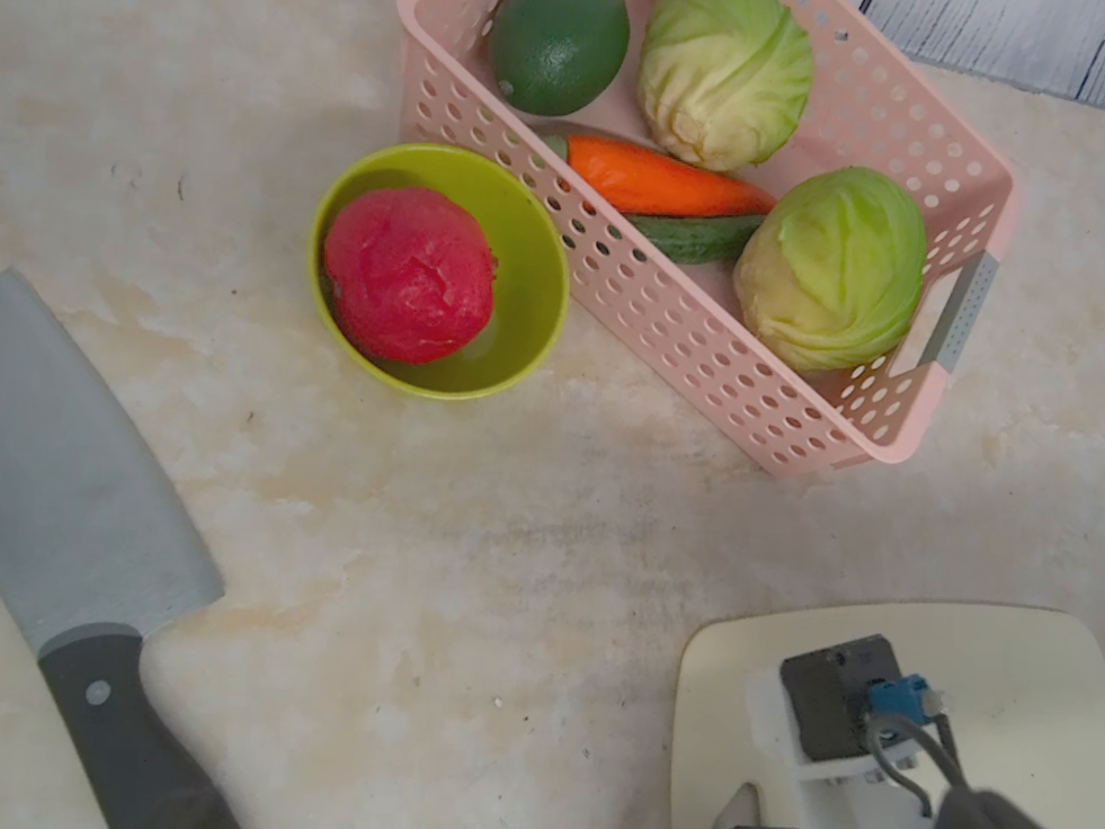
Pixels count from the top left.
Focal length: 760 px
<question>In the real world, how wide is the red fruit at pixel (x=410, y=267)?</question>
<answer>6.6 cm</answer>
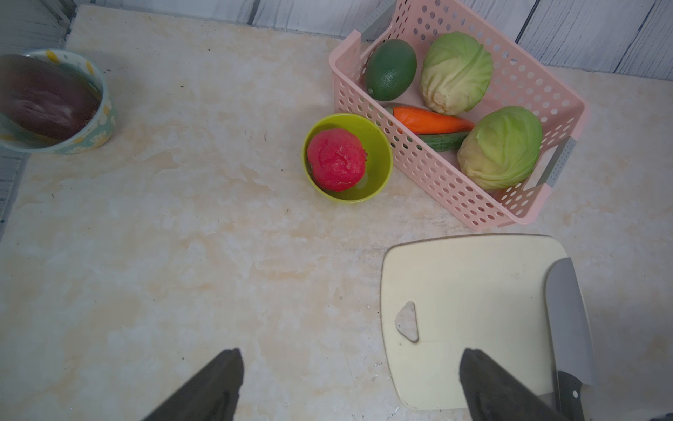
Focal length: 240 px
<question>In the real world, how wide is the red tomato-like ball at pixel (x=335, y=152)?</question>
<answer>6.5 cm</answer>
